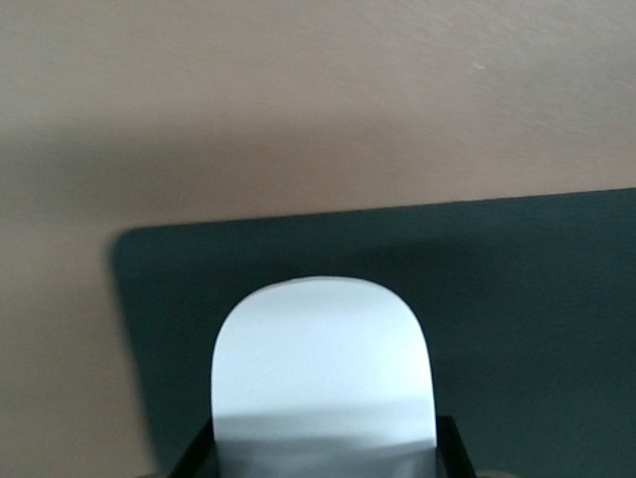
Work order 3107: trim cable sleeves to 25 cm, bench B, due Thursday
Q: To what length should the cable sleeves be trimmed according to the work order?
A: The cable sleeves should be trimmed to 25 cm.
Q: i need the depth for the mouse located at 324,420
A: around 5.8 inches
Q: Say whether the surface at 150,352 is located less than 20 inches from the camera that shot this. (yes/no)
A: yes
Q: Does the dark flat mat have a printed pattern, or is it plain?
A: Plain, with no visible print
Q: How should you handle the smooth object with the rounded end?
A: Hold it gently but securely by its sides so it doesn't slip or get scratched.
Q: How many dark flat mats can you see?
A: There is one dark flat mat.
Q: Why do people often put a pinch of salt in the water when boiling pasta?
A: They add salt so that the pasta takes on flavor as it cooks.
